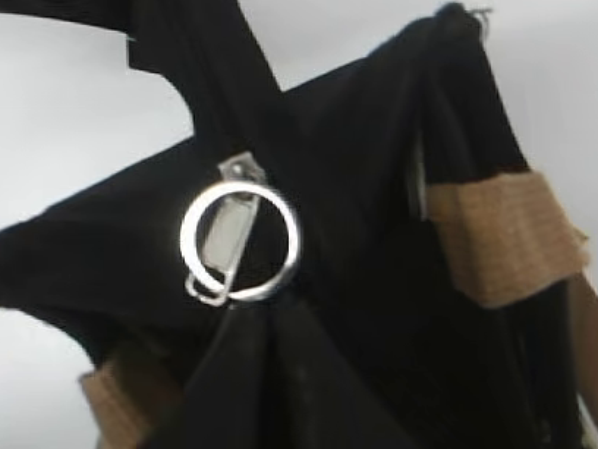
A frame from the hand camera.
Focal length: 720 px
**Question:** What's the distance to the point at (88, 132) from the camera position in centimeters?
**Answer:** Approximately 33.4 cm

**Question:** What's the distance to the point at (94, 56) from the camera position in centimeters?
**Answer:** Approximately 33.2 cm

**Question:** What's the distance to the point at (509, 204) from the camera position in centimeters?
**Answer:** Approximately 16.0 cm

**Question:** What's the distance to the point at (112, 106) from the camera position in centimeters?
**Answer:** Approximately 33.3 cm

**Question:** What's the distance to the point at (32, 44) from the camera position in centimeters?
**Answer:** Approximately 33.2 cm

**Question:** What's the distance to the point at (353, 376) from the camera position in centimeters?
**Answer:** Approximately 9.3 cm

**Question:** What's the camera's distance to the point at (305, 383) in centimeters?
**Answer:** Approximately 9.1 cm

